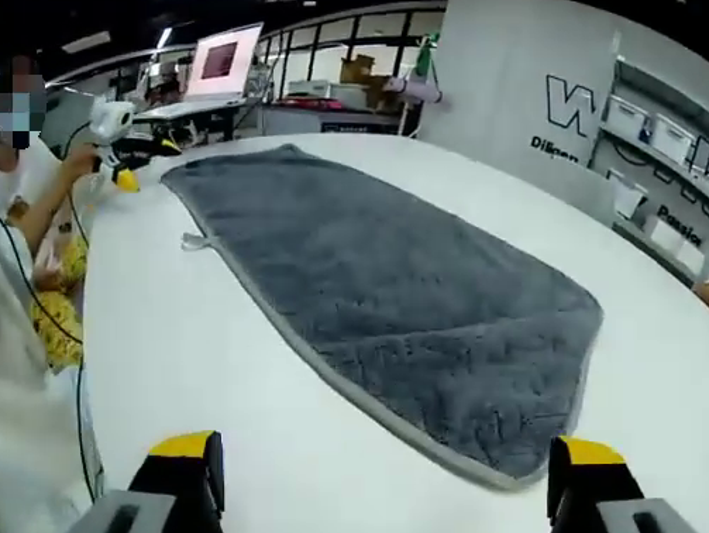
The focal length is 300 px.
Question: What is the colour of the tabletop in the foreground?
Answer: The tabletop is white.

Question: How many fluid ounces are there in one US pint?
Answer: 16 US fluid ounces

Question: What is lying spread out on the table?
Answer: A dark grey cloth with a lighter grey border is lying on the table.

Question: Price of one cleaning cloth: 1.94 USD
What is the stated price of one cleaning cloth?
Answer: 1.94 USD

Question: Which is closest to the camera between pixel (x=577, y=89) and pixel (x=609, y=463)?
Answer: Pixel (x=609, y=463).

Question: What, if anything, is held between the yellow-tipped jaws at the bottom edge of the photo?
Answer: Nothing is held between the yellow-tipped jaws.

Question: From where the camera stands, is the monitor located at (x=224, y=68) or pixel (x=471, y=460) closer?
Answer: Pixel (x=471, y=460).

